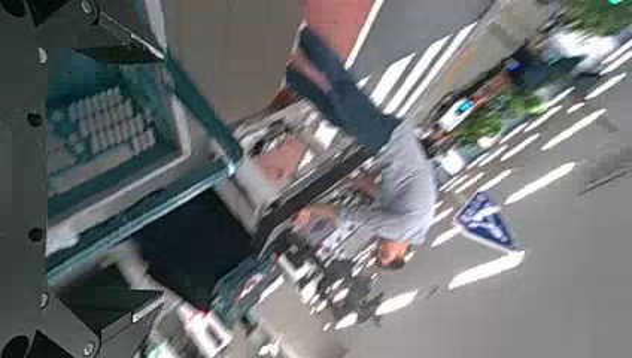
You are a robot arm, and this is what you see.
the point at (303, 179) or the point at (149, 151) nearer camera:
the point at (149, 151)
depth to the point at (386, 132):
5 feet
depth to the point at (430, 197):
6 feet
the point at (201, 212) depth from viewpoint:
8 feet
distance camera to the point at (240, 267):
8 feet
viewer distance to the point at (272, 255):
8 feet
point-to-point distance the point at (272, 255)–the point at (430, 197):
4 feet
